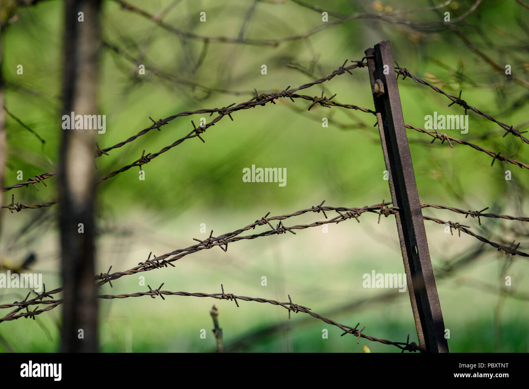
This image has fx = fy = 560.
(1) How far into the scene is the rusty metal post located at [405, 199], counting from the camera in cm? Number only.
Solution: 111.6
(2) Do you know how wide the rusty metal post located at [405, 199] is in cm? Number only.
Solution: 5.1
